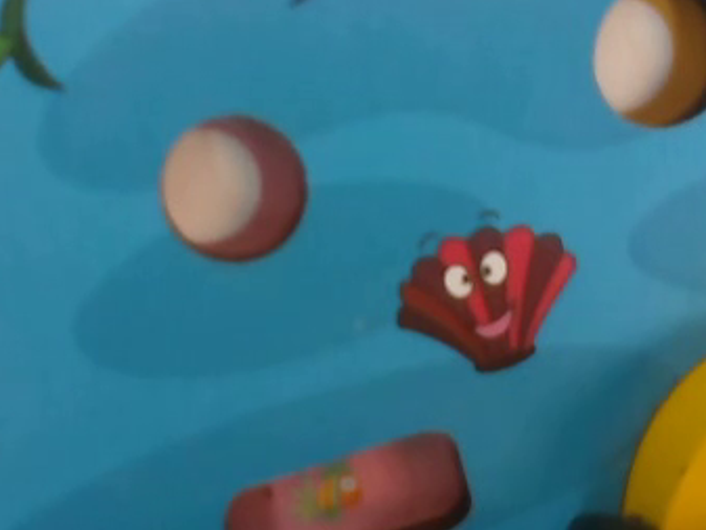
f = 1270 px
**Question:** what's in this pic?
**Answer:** A blurry close-up of a blue underwater-themed surface with a cartoon red shell, two round pieces with pale ends, a pinkish block with a small picture on it, and something yellow at the right edge.

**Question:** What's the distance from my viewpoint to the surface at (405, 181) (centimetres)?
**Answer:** 11.2 centimeters.

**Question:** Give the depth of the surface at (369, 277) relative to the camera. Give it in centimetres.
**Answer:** 11.3 centimeters.

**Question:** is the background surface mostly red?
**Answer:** no, it's blue

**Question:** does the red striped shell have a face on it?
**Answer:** yes, eyes and a smile

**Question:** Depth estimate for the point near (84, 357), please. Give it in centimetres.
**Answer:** 11.1 centimeters.

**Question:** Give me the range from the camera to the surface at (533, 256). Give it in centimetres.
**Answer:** 11.4 centimeters.

